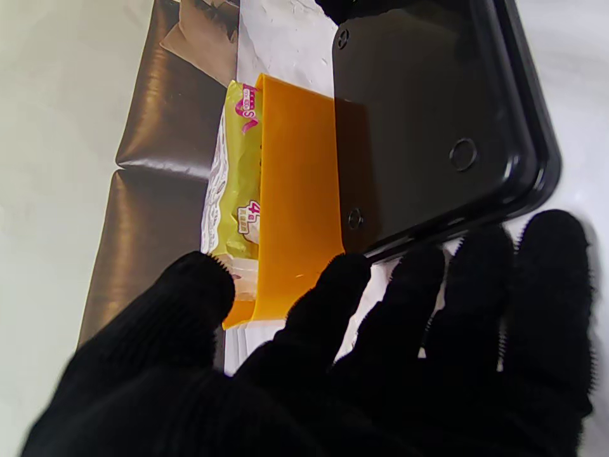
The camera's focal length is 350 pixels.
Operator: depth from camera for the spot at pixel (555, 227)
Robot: 8.8 centimetres
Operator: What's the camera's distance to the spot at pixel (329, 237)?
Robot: 21.1 centimetres
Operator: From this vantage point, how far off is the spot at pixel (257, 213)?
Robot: 20.5 centimetres
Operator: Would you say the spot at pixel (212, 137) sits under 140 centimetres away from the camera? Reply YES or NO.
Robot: YES
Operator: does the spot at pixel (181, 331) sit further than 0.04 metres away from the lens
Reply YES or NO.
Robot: YES
